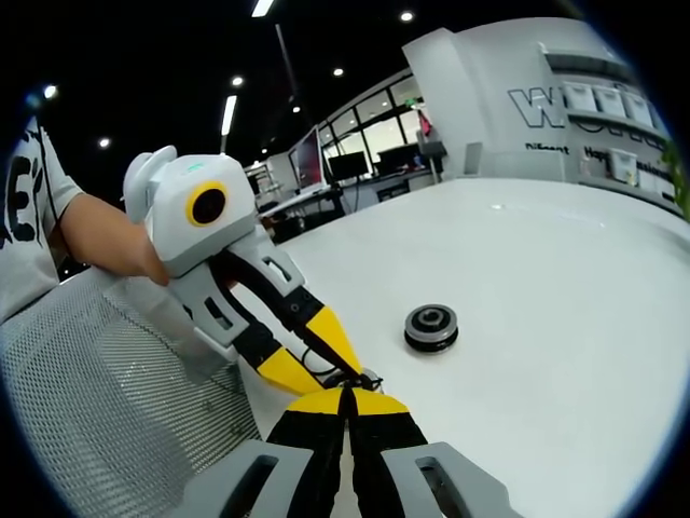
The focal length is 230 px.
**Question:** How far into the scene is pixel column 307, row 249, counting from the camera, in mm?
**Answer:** Around 516 millimetres.

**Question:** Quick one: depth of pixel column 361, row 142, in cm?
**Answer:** Maybe 400.7 centimetres.

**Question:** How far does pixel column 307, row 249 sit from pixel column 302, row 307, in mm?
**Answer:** Somewhere around 386 millimetres.

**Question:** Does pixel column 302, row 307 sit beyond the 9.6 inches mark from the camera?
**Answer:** No

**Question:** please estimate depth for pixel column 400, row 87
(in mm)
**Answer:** 2690 millimetres, roughly.

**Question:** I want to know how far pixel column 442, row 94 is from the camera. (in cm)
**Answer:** Estimated at 178.6 centimetres.

